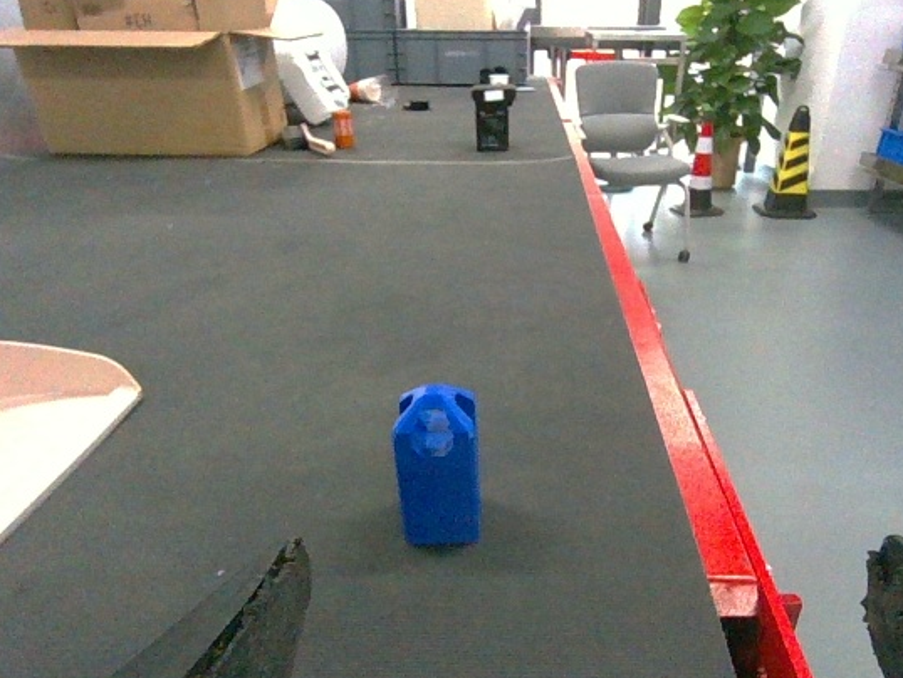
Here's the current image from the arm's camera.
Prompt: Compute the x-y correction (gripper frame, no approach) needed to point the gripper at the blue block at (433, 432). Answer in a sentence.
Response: It's 6.0cm to the left and 13.6cm down in the gripper's frame.

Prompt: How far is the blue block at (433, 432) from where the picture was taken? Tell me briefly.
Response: It's about 37.5cm away.

